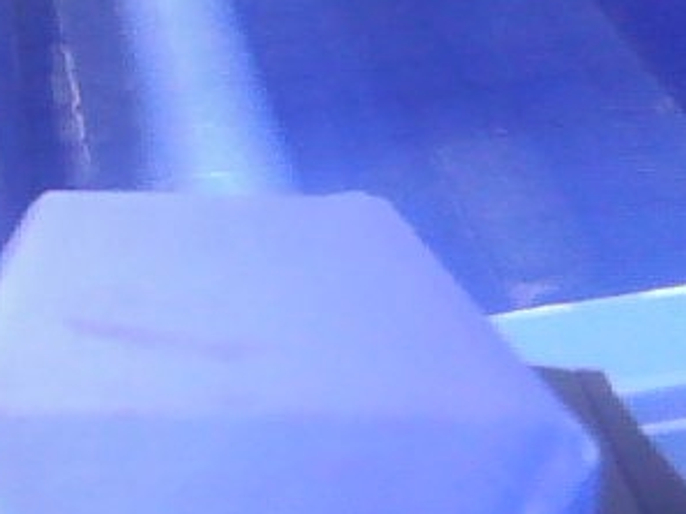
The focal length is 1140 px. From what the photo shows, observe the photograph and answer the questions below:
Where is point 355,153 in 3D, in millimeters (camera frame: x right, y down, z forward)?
(6, -47, 528)

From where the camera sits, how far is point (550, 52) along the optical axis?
1.936 feet

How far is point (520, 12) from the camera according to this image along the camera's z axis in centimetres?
61.4

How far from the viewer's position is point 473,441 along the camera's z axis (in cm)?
7.5

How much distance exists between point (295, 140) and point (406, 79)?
0.235ft

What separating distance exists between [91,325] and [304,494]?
0.074 feet

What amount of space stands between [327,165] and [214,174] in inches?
2.06

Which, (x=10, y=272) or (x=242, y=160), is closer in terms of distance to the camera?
(x=10, y=272)

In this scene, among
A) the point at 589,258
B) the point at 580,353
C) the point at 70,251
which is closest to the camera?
the point at 70,251

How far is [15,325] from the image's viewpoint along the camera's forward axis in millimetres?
82

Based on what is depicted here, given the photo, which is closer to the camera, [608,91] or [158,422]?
[158,422]

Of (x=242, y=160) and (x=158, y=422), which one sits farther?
(x=242, y=160)

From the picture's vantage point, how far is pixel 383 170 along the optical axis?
524 mm

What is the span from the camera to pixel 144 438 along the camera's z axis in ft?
0.23

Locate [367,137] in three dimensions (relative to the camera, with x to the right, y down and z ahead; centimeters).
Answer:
(1.1, -5.6, 54.1)

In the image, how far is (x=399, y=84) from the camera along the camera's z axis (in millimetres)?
567

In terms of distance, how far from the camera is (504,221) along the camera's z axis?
50.2 centimetres

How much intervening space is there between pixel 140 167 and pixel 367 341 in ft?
1.43

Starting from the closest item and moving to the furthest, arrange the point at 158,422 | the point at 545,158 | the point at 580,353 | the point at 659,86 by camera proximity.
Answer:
the point at 158,422 → the point at 580,353 → the point at 545,158 → the point at 659,86

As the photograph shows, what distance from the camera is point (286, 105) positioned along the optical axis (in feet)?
1.82

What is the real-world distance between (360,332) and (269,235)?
1.8 centimetres

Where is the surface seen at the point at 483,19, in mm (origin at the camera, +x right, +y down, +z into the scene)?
(72, -124, 604)
